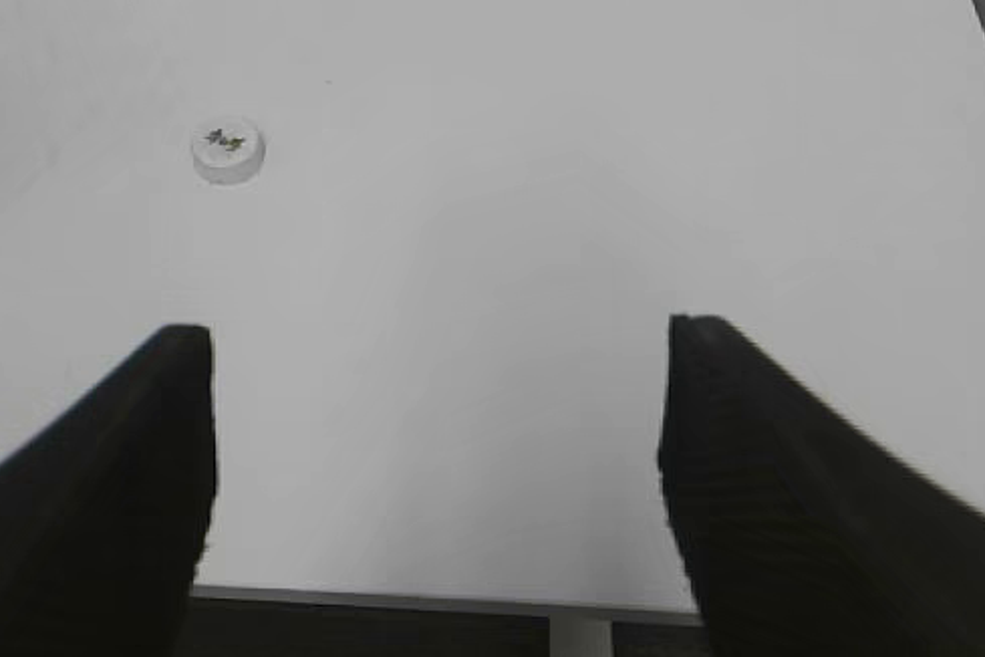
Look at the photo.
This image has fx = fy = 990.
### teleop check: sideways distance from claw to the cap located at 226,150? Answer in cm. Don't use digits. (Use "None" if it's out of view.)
Left nine centimetres

